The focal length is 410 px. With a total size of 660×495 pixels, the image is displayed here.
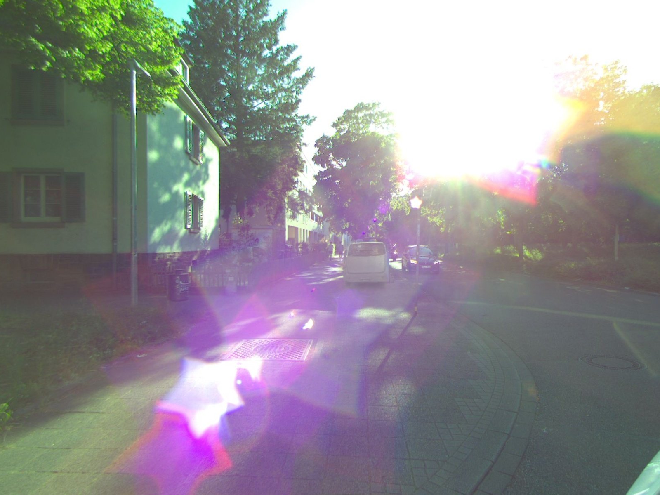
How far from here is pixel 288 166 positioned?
3601 cm

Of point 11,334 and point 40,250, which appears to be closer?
point 11,334

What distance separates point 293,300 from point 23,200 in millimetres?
8247

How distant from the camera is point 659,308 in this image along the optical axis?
29.6ft

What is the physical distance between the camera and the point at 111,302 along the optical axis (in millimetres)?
9851

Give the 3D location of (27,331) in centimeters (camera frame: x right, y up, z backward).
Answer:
(-481, -128, -678)

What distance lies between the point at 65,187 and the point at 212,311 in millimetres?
6500

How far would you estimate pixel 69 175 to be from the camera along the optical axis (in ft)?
38.7

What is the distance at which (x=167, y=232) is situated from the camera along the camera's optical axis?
13.7m

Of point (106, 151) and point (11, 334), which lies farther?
point (106, 151)

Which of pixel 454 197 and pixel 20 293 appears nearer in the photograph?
pixel 20 293

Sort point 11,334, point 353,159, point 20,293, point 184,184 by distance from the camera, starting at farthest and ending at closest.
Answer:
point 353,159
point 184,184
point 20,293
point 11,334

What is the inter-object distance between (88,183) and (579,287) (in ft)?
52.2

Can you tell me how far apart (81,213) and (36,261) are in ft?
5.67

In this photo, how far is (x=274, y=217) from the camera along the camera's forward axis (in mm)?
37692

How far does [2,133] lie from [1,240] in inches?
112

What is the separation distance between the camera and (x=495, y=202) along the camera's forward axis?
26616mm

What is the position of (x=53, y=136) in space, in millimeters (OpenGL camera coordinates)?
(-7730, 2990, -11823)

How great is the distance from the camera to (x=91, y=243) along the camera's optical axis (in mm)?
11944

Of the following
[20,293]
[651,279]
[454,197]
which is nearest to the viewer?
[20,293]

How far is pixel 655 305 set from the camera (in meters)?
9.68

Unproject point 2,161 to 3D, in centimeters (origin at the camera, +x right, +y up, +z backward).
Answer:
(-904, 230, -1173)

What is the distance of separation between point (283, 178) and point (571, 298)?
951 inches
